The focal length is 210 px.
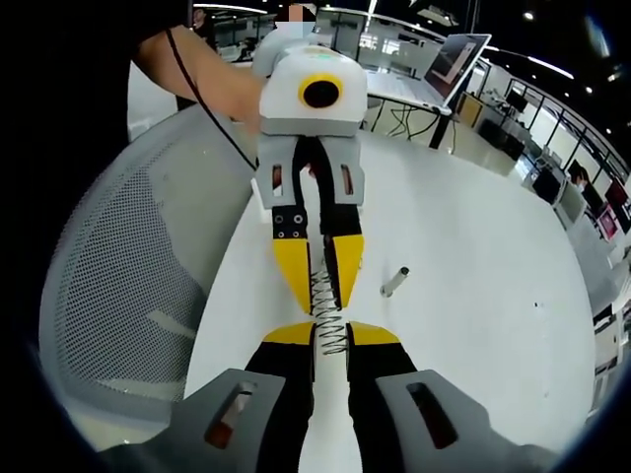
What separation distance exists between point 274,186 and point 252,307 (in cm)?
15.3

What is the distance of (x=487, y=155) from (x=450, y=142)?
3.763ft

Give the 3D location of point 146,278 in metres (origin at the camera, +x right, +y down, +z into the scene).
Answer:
(-0.197, 0.050, 0.166)

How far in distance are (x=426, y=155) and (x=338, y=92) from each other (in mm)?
501

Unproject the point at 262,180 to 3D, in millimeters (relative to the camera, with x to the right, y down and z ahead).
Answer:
(-41, -35, 133)

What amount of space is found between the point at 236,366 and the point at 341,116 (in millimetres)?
251

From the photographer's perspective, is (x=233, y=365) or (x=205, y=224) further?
(x=205, y=224)

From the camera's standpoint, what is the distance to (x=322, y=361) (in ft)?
0.63

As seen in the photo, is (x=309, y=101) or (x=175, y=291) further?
(x=175, y=291)

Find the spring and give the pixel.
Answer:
(323,295)

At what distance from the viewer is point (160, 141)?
0.583 feet

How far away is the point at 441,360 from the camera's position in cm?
19.6

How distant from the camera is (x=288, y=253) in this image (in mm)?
122

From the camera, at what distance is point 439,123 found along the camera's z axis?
22.42 inches

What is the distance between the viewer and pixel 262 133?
13.9 cm

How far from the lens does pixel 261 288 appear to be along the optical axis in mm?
237

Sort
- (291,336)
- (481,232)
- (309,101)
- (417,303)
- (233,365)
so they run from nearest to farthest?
1. (291,336)
2. (309,101)
3. (233,365)
4. (417,303)
5. (481,232)

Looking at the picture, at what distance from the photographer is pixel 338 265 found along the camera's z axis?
12.8 centimetres
